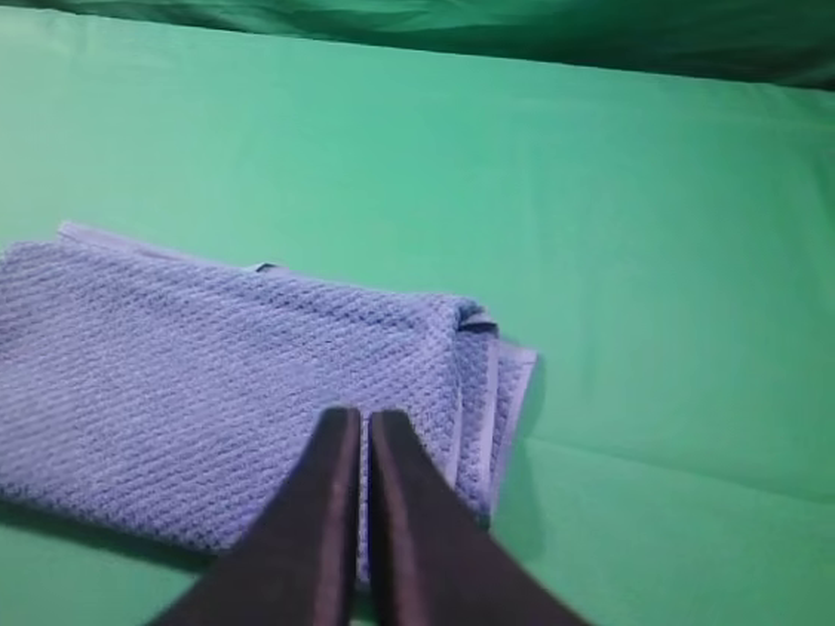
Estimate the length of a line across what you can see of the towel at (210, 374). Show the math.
Physical size ≈ 19.5 cm
Edge pixels: (179, 544), (230, 267)
Size in pixels = √((230 − 179)² + (544 − 267)²) = 282 px
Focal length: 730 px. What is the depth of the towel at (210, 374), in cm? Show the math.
Distance from the camera = focal length × physical size ÷ size in pixels = 730 × 19.5 ÷ 282 = 50.5 cm
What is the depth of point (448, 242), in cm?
57.4
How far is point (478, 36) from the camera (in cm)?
69.2
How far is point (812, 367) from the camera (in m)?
0.49
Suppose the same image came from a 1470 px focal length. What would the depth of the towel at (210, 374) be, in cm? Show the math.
Distance from the camera = focal length × physical size ÷ size in pixels = 1470 × 19.5 ÷ 282 = 101.6 cm
